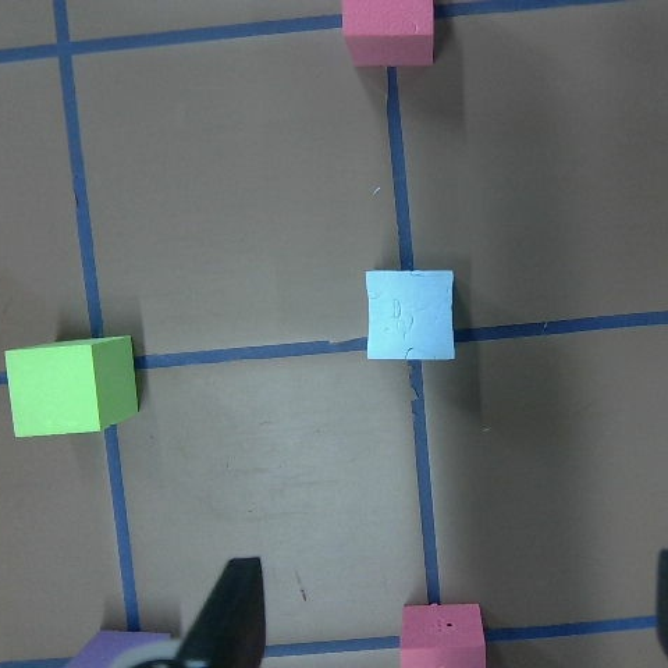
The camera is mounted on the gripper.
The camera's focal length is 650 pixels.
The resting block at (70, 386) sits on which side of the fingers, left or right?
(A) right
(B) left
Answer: (B)
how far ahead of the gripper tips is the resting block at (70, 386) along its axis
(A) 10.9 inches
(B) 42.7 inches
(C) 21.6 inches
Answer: (A)
